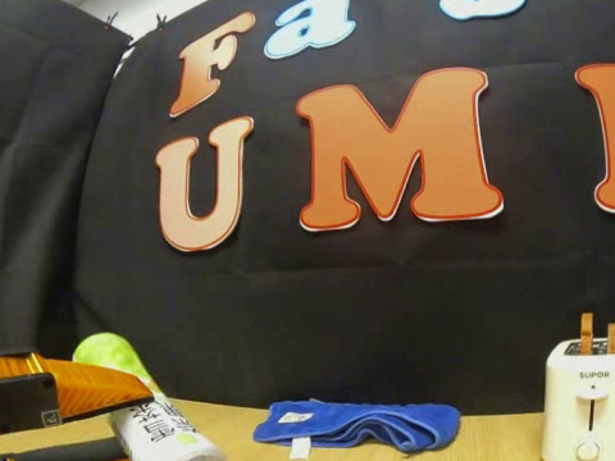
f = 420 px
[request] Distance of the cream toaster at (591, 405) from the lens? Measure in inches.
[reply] 12.6 inches.
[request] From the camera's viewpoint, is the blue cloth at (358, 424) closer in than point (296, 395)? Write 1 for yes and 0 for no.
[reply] 1
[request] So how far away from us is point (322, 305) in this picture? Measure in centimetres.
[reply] 72.5 centimetres.
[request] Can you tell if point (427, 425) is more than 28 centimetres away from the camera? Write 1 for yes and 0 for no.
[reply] 1
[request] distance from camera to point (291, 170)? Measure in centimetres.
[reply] 79.7 centimetres.
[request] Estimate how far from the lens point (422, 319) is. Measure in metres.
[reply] 0.637 metres.
